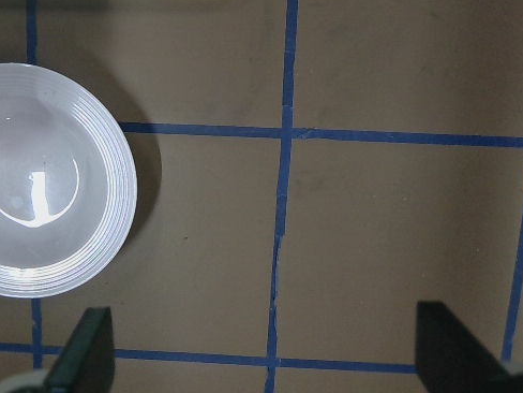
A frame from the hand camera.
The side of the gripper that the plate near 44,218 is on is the left.
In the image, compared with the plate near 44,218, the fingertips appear lower.
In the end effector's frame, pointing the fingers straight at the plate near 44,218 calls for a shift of 190 millimeters left and 61 millimeters down.
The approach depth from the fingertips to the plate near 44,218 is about 327 millimeters.
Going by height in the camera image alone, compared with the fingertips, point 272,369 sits lower.
